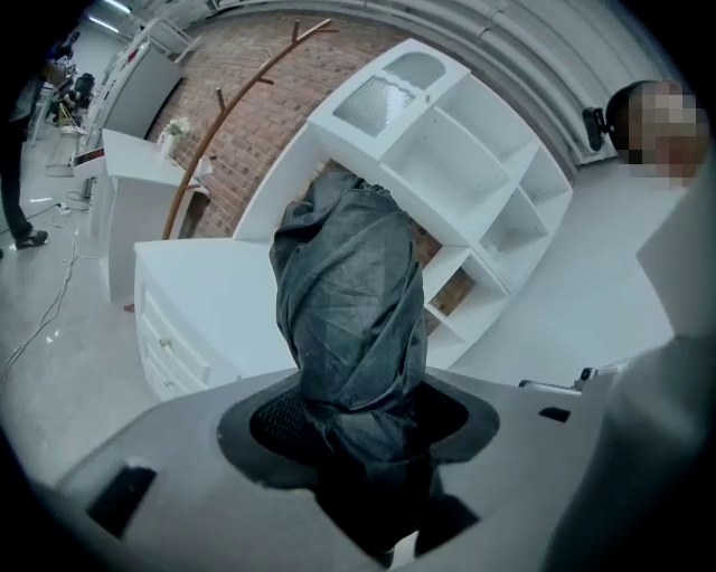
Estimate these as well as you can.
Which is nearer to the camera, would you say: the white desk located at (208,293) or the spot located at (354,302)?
spot located at (354,302)
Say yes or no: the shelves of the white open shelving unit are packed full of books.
No
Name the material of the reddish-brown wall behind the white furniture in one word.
Brick
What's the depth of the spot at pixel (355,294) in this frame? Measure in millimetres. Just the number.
73
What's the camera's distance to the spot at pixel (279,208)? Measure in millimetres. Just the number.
678
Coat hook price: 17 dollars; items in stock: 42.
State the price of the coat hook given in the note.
17 dollars
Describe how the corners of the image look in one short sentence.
The corners are dark, with a black vignette around the round fisheye view.
